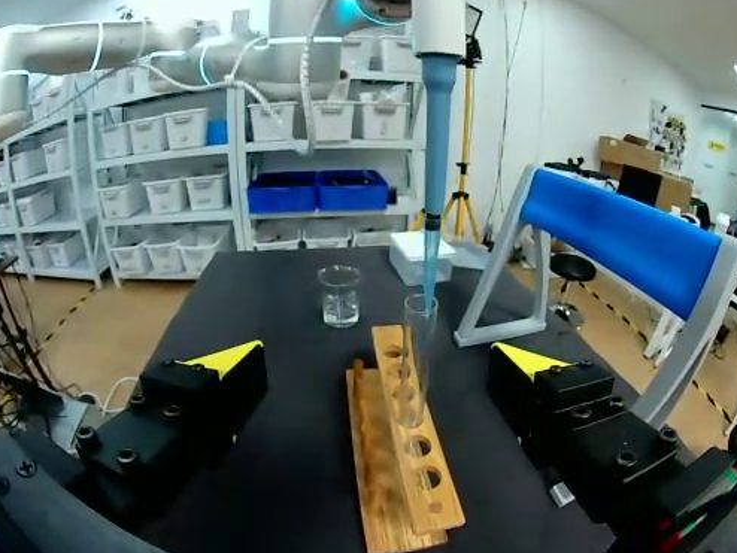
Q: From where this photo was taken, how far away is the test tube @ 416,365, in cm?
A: About 20.9 centimeters
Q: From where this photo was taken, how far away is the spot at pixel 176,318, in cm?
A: About 48.7 centimeters
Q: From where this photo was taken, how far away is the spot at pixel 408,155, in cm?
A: About 226.9 centimeters
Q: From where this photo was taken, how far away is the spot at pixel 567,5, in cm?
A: About 171.2 centimeters
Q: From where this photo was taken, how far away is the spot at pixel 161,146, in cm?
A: About 157.5 centimeters
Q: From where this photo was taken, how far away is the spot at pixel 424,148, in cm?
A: About 179.4 centimeters
